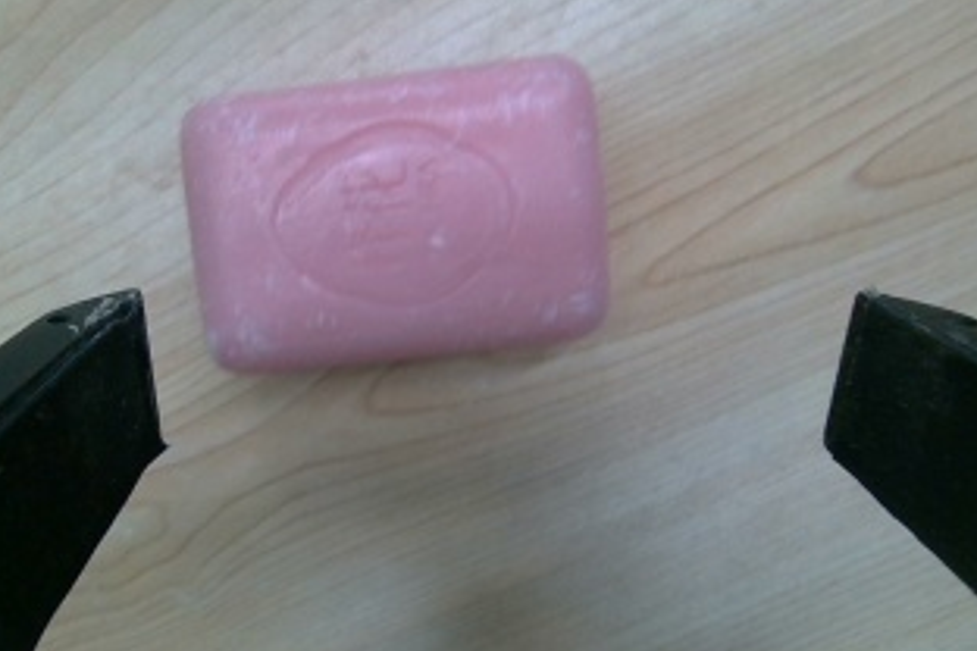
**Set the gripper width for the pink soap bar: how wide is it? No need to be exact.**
around 5 centimeters

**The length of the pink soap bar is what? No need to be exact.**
around 7 centimeters

